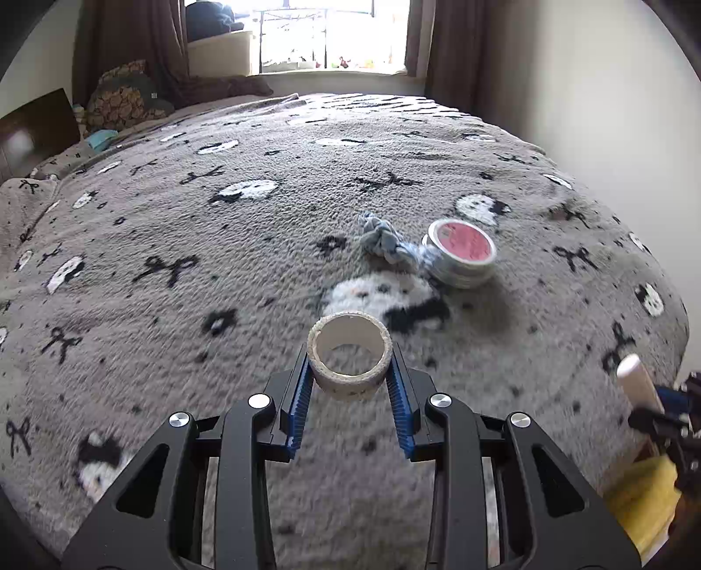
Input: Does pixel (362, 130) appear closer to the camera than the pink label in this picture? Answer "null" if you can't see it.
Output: No.
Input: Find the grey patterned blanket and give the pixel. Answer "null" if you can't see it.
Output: (175, 246)
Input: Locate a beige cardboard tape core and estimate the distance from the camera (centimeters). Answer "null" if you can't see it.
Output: (349, 356), 16.9 centimetres
